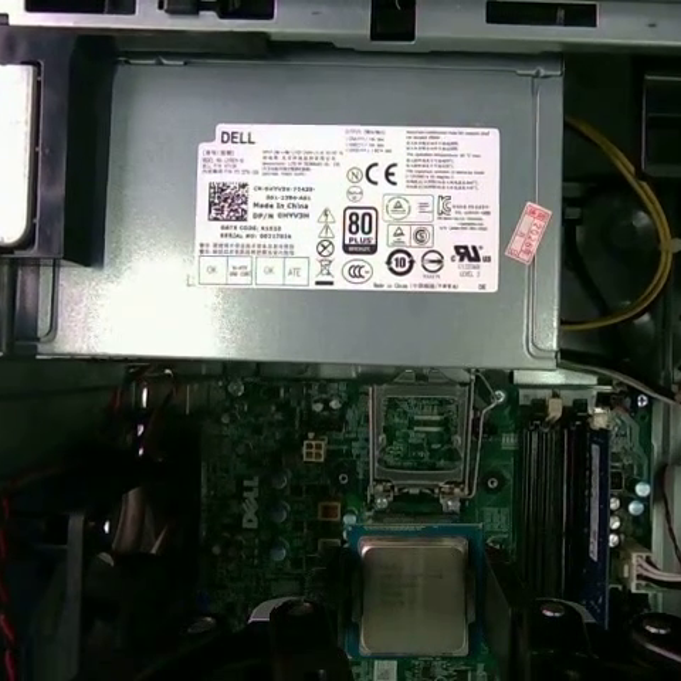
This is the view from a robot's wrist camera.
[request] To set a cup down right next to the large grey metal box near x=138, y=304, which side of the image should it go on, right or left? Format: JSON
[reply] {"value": "left"}
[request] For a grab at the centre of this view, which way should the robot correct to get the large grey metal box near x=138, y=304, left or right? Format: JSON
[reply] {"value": "left"}
